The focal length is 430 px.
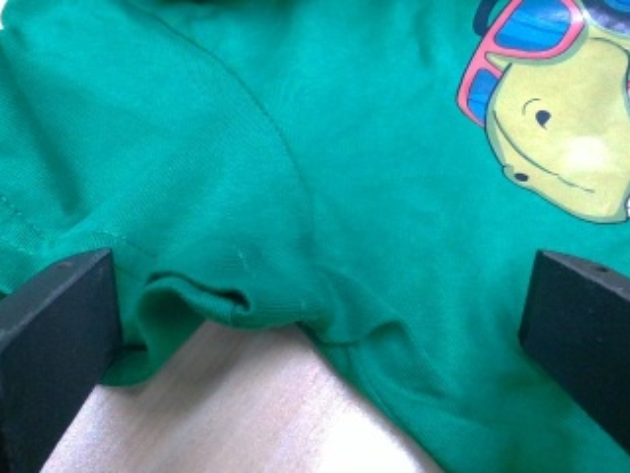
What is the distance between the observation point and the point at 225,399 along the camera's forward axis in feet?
0.29

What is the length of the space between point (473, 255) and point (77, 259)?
3.16 inches

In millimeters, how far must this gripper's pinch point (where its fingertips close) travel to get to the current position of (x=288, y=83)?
50

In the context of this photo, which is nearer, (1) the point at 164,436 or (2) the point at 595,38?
(1) the point at 164,436

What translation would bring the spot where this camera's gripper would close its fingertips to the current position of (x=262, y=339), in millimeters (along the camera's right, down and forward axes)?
(-12, 16, -17)

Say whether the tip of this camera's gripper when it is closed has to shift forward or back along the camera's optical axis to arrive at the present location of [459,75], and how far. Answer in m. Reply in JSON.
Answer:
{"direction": "forward", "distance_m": 0.021}

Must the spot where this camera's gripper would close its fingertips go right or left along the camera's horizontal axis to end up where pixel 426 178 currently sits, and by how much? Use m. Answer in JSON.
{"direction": "right", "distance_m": 0.026}

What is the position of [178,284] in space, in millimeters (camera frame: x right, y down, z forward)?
(-26, 9, 79)

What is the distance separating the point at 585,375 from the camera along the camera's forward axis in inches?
2.93

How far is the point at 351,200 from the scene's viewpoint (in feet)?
0.33

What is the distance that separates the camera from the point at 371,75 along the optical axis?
12.4cm

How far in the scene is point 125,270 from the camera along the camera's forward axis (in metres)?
0.09

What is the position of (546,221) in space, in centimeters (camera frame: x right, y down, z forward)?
(5.9, -0.4, 11.4)

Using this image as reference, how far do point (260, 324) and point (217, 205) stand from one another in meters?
0.03

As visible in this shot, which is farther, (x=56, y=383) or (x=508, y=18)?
(x=508, y=18)

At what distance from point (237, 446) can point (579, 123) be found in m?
0.13

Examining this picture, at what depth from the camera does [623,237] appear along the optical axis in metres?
0.11

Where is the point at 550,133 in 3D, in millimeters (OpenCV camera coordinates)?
(67, -30, 128)

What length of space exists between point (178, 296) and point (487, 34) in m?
0.13

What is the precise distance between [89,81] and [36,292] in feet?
0.24

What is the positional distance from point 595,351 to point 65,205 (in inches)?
4.24

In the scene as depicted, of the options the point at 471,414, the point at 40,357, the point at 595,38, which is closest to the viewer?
the point at 40,357

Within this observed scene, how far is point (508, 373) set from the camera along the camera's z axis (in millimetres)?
85

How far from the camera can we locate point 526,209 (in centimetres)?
11.5

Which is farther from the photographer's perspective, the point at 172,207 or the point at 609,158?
the point at 609,158

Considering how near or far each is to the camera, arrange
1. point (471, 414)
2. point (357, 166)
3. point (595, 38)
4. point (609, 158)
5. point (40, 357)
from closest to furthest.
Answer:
point (40, 357) < point (471, 414) < point (357, 166) < point (609, 158) < point (595, 38)

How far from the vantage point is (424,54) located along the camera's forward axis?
0.440 ft
